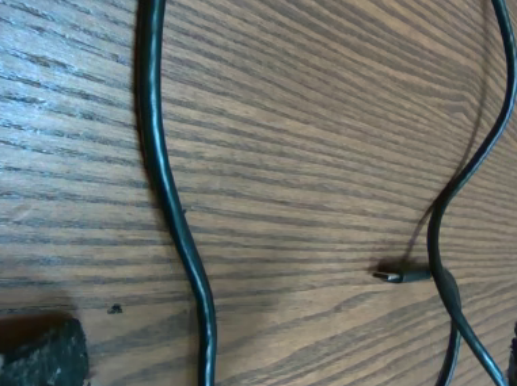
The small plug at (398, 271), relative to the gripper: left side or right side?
Right
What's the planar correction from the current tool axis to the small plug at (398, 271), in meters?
0.041 m to the right, 0.039 m down
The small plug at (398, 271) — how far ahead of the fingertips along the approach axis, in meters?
0.080 m
